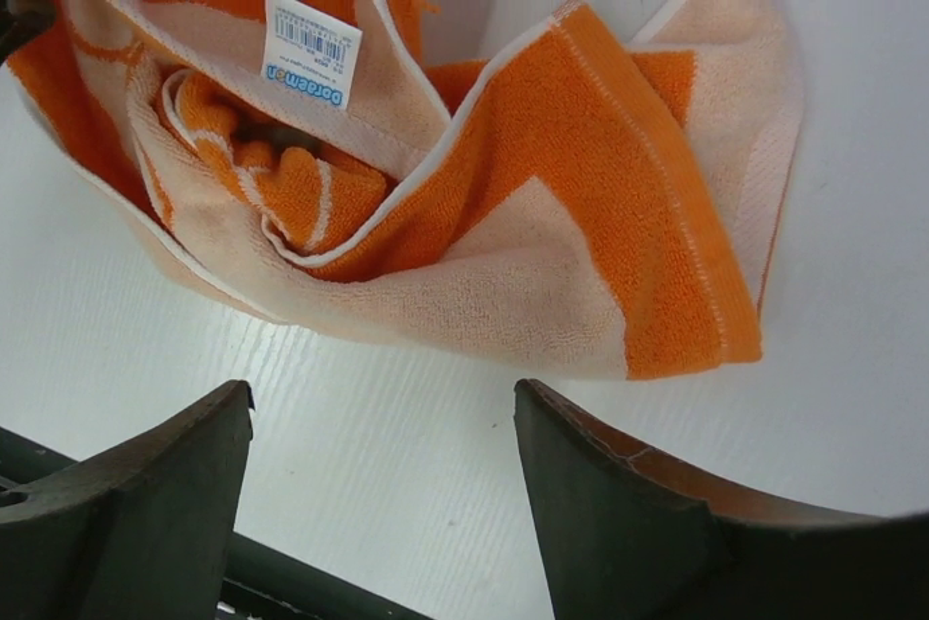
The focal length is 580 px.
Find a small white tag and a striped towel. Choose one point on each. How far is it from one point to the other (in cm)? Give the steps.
Small white tag: pixel (312, 41), depth ≈ 20.3 cm
Striped towel: pixel (514, 215), depth ≈ 23.9 cm
Difference across the image ≈ 9.5 cm
Depth difference = 23.9 − 20.3 = 3.6 cm
Total distance = √(difference across the image² + depth difference²) = √(9.5² + 3.6²) = 10.2 cm
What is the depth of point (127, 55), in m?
0.273
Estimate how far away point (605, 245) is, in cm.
22.6
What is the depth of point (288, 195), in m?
0.201
